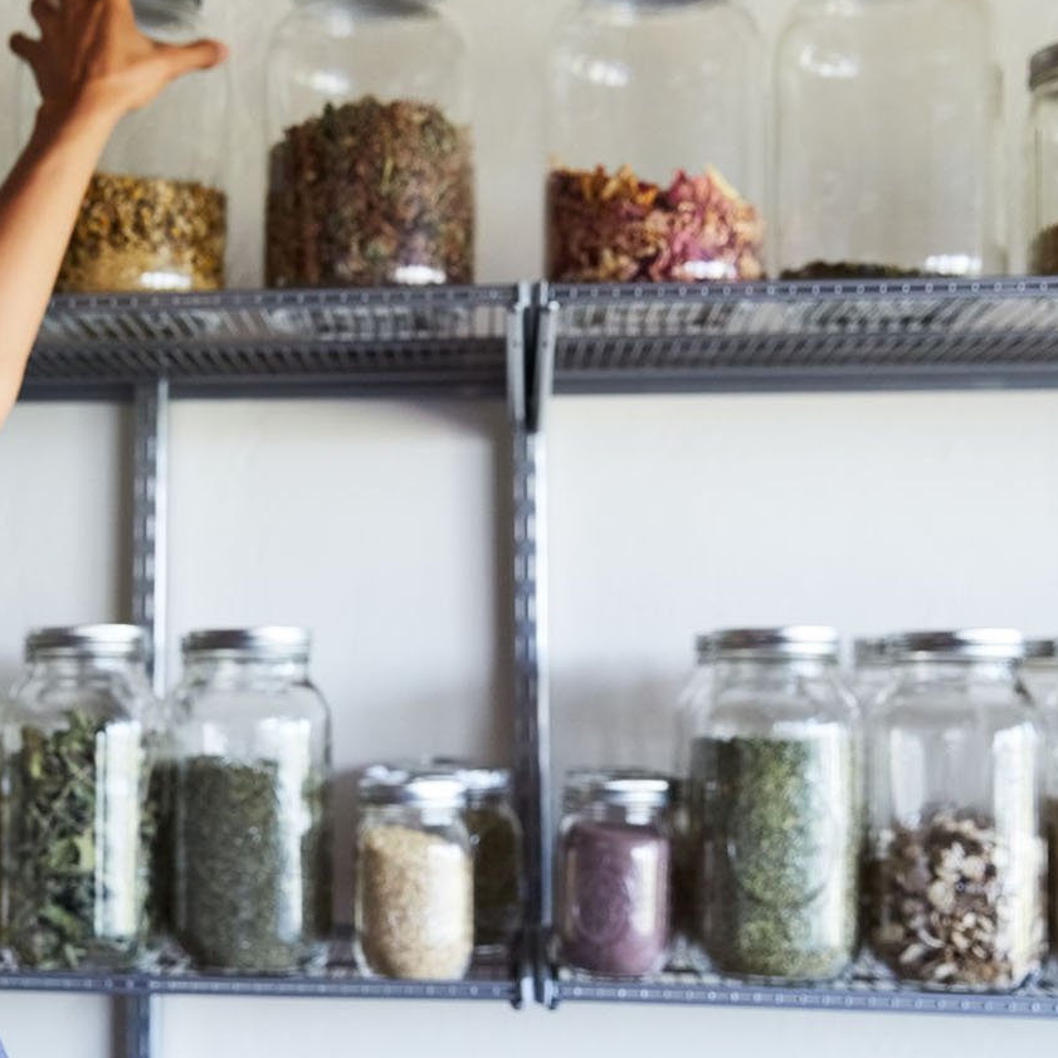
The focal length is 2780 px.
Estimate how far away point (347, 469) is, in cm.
158.6
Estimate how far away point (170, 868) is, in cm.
144.8
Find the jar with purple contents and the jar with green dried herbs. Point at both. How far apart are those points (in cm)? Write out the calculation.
Jar with purple contents: pixel (613, 872), depth ≈ 138.1 cm
Jar with green dried herbs: pixel (79, 801), depth ≈ 142.3 cm
Gap across the image ≈ 26.9 cm
Depth gap = 142.3 - 138.1 = 4.2 cm
Straight-line distance = √(gap across the image² + depth gap²) = √(26.9² + 4.2²) = 27.2 cm
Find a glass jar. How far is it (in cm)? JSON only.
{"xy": [956, 814], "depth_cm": 136.5}
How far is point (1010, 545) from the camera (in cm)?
152.3
